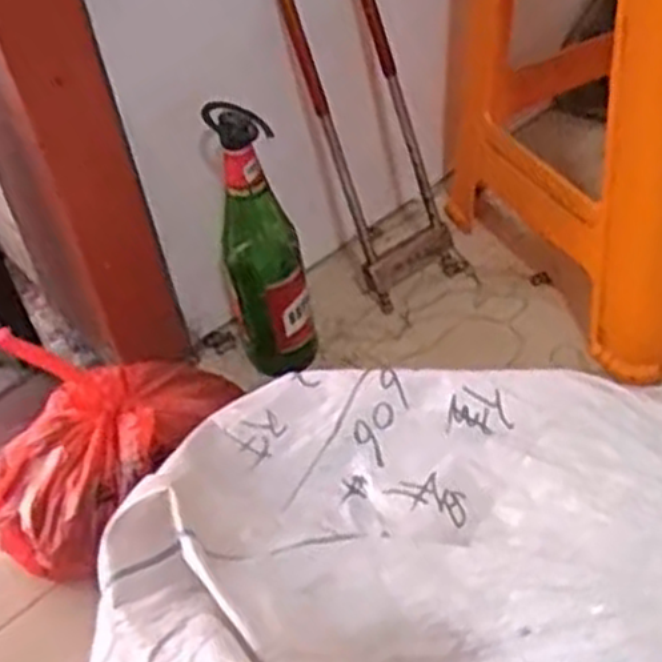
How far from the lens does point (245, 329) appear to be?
1035mm

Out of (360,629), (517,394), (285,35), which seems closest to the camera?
(360,629)

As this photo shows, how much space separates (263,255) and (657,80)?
380 mm

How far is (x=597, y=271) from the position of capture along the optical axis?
2.990 ft

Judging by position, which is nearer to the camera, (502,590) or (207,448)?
(502,590)

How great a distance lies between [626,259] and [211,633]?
49.6cm

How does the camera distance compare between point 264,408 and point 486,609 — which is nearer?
point 486,609

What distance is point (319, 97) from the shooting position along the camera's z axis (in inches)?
42.12

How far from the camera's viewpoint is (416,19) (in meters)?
1.173

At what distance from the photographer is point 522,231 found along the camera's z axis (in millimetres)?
1090

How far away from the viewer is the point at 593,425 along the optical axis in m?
0.773

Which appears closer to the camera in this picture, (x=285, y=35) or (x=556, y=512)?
(x=556, y=512)

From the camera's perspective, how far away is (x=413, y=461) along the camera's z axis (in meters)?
0.802

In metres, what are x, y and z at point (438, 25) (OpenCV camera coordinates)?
(0.131, -0.374, 1.195)

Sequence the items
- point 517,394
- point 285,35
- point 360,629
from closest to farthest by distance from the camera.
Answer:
point 360,629 → point 517,394 → point 285,35

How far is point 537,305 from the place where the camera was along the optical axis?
1048 mm

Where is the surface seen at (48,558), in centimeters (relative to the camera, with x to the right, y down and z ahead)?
(-22.4, 18.2, 84.7)

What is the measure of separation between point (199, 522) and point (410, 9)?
2.296 ft

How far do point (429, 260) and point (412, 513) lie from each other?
384 millimetres

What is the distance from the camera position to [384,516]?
76.7 cm

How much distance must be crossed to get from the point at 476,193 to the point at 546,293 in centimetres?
17.0

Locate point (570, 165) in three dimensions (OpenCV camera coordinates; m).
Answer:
(0.316, -0.219, 1.280)

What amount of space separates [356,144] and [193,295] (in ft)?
0.808
